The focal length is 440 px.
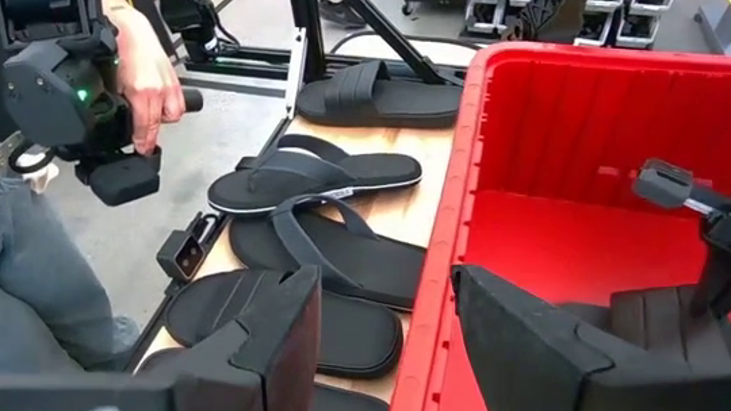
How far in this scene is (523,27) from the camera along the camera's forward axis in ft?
2.085

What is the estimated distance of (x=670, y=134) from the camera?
48.0cm

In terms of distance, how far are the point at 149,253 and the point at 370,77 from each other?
4.277 ft

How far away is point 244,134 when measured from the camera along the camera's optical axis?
2081 millimetres

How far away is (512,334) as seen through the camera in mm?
78

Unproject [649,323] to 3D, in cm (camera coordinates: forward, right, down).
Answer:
(39.5, 25.0, 10.5)

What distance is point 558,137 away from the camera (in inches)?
20.38

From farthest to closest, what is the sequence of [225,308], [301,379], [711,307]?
[225,308] → [711,307] → [301,379]

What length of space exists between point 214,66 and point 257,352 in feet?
2.940

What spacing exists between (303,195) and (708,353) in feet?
1.391

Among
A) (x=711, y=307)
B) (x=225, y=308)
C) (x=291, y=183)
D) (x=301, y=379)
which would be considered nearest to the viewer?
(x=301, y=379)

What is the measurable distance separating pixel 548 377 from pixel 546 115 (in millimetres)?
487

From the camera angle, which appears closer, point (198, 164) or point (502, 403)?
point (502, 403)

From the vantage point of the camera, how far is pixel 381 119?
2.328 feet

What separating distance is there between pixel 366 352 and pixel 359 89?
417mm

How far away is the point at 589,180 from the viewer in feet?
1.810

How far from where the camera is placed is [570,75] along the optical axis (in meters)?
0.462

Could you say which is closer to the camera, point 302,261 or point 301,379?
point 301,379

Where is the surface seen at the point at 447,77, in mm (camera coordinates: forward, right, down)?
(754, 138, -218)

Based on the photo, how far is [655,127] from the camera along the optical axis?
1.574 ft

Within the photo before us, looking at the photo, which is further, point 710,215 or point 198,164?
point 198,164

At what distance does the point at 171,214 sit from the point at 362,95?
4.415ft

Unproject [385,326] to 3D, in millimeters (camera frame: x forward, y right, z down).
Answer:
(457, 20, 126)
